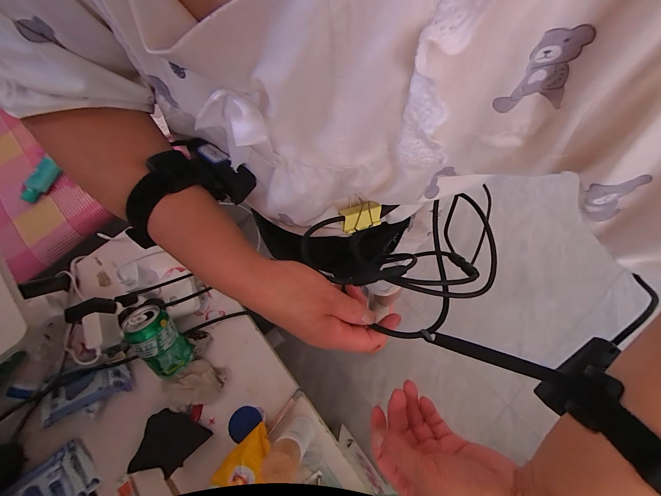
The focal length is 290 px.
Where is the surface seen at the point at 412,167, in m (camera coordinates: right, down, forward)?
(0.053, -0.053, 0.188)

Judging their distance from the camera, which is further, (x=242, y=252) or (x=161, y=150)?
(x=161, y=150)

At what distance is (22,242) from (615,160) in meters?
0.988

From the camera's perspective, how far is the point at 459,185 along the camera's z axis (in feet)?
0.883

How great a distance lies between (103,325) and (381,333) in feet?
1.558

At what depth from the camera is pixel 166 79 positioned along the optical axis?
0.198 meters

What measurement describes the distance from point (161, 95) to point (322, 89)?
13.8cm

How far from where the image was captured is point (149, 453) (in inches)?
18.31

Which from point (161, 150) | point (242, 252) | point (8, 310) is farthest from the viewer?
point (8, 310)

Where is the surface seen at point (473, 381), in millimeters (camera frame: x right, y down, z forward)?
(575, 538, 1162)

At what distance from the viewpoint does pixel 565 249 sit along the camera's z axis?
4.463 ft

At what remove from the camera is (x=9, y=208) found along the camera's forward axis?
2.465 feet

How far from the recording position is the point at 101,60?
20.7 cm

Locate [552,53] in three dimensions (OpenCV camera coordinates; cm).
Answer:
(9.6, -8.4, 12.5)

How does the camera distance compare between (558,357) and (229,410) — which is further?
(558,357)

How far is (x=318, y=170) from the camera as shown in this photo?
21.2 cm

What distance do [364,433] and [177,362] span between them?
2.809 feet

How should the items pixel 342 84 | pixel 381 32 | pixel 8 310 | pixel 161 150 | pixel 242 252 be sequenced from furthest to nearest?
pixel 8 310 → pixel 161 150 → pixel 242 252 → pixel 342 84 → pixel 381 32

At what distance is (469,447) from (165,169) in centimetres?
34.2

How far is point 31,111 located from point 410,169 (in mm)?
264

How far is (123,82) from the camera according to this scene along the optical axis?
0.222m

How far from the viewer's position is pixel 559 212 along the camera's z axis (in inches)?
55.92

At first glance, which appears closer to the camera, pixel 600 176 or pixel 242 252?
pixel 600 176
